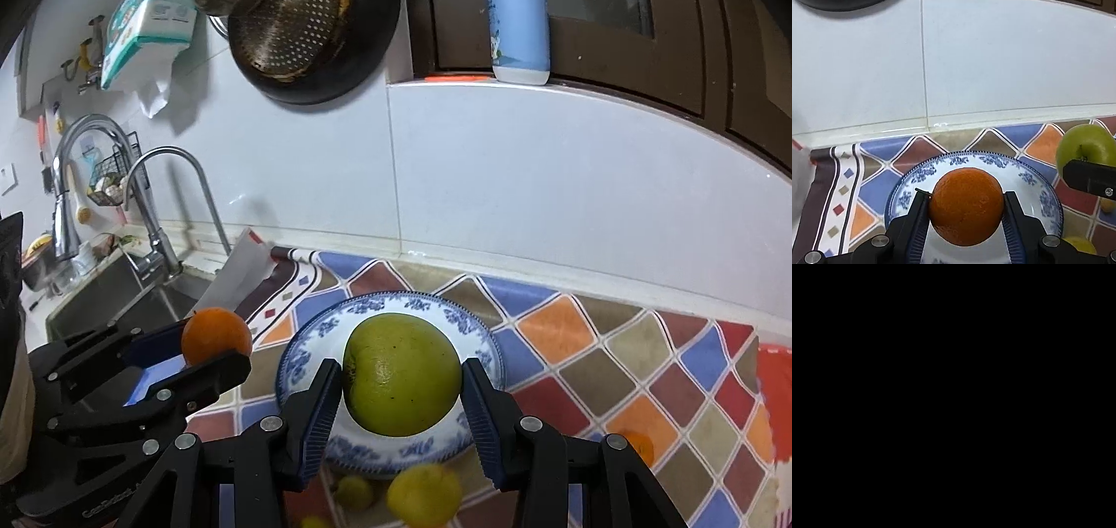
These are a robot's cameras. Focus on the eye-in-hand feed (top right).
- camera range to the spot at [1013, 107]: 384 mm
- farther object (the spot at [860, 92] | the round orange citrus fruit @ [966, 207]): the spot at [860, 92]
- viewer distance to the spot at [1115, 32]: 334 mm
- the spot at [830, 20] vs the spot at [1027, 13] nearer: the spot at [830, 20]
- line length the round orange citrus fruit @ [966, 207] to the spot at [860, 92]: 282 mm
- the spot at [817, 187] camera range: 306 mm
